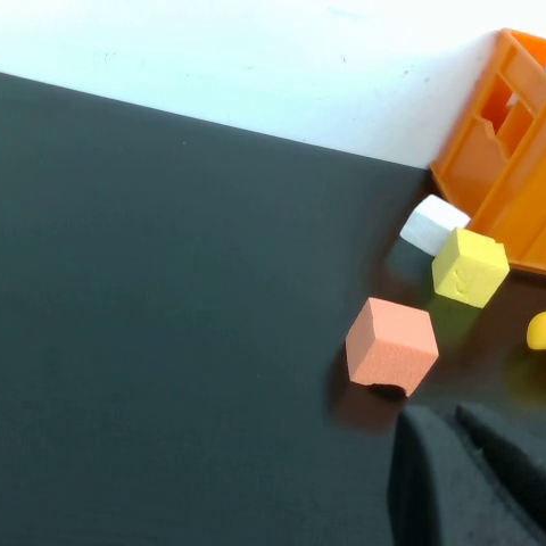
the salmon cube at (391, 345) span across - 52 millimetres
